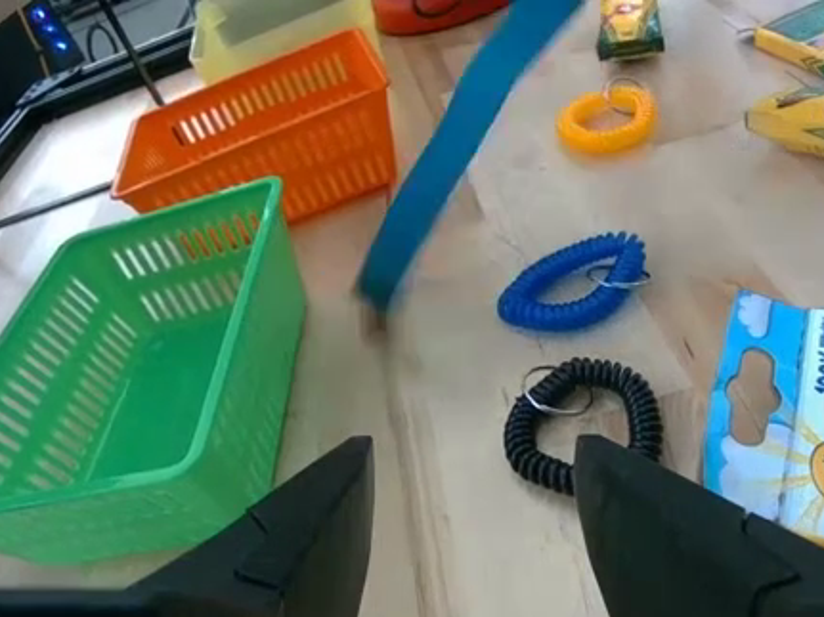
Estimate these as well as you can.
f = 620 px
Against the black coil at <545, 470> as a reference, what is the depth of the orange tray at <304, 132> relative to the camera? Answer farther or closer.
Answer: Farther
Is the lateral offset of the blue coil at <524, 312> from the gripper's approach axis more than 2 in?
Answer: Nope
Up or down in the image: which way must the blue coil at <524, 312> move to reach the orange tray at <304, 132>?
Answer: Up
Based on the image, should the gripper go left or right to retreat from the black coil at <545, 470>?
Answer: Left
